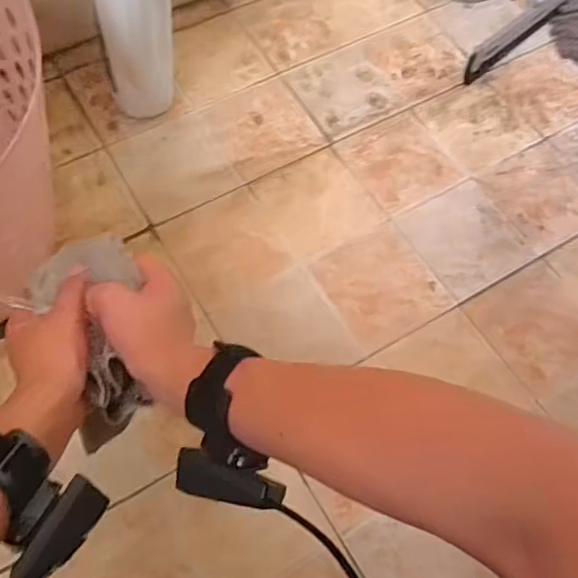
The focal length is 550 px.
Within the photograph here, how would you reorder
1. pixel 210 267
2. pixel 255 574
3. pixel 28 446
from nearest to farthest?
pixel 28 446
pixel 255 574
pixel 210 267

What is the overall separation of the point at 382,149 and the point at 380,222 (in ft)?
0.441

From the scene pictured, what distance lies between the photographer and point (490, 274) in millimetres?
775

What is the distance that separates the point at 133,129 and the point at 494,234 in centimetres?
53.7

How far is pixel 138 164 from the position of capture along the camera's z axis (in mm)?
770

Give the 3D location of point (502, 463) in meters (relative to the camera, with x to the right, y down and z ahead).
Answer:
(0.086, 0.071, 0.236)

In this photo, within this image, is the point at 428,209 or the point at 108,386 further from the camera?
the point at 428,209

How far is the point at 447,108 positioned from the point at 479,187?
143mm

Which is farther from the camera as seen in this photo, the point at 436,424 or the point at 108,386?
the point at 108,386

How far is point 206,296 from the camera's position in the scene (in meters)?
0.706

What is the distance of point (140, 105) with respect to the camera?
0.759m

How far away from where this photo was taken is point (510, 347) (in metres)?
0.743

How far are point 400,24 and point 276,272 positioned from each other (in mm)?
509

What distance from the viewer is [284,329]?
68.8 cm

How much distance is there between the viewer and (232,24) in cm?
88.3

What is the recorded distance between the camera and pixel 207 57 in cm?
84.8

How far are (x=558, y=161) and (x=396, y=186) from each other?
0.841 ft

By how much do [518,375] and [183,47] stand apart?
664mm

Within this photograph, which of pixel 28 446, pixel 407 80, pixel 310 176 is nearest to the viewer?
pixel 28 446

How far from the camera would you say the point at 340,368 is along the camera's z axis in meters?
0.304

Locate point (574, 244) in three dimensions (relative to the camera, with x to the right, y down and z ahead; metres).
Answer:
(0.396, -0.062, 0.827)

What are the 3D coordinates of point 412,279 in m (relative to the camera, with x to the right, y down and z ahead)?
(0.162, -0.013, 0.763)

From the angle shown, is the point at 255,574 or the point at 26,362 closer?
the point at 26,362
